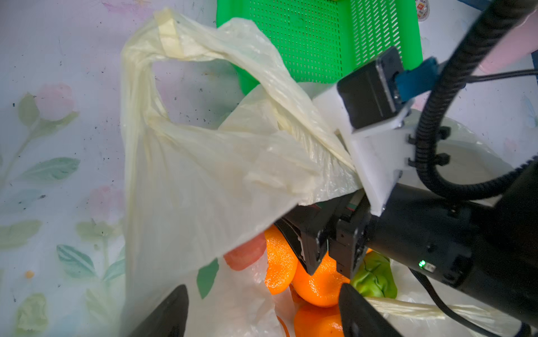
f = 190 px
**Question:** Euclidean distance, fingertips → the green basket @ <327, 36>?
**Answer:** About 40.6 cm.

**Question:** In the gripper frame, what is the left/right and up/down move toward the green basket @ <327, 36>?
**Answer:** Right by 12.5 cm; up by 15.6 cm.

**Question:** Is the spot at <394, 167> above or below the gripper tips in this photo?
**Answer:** Above.

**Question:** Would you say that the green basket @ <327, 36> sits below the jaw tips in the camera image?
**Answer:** No.

